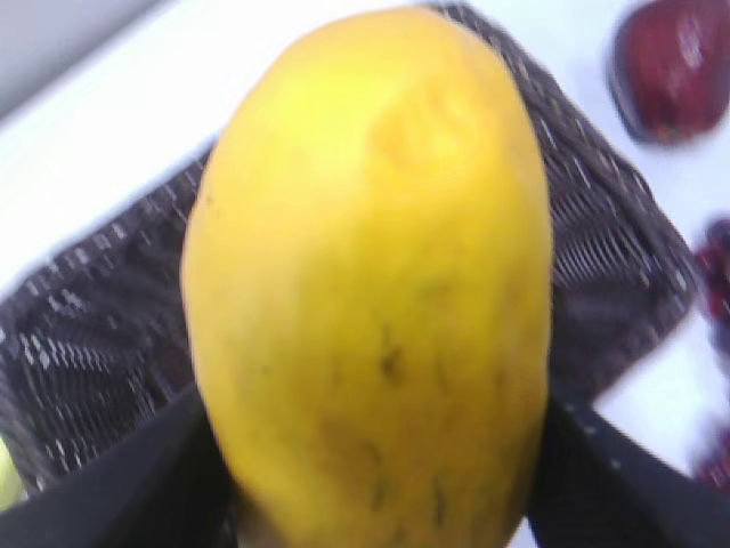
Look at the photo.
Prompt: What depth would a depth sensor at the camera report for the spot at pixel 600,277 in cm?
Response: I'd say 31.6 centimeters.

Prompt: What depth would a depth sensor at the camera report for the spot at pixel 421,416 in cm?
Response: I'd say 7.4 centimeters.

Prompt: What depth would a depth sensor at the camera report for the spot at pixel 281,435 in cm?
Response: I'd say 7.5 centimeters.

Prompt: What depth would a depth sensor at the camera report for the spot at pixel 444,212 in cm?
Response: I'd say 6.9 centimeters.

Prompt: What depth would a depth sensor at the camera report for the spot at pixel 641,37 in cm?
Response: I'd say 35.2 centimeters.

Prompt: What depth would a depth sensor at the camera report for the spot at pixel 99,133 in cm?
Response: I'd say 39.1 centimeters.

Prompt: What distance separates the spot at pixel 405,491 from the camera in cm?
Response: Somewhere near 7.7 centimeters.

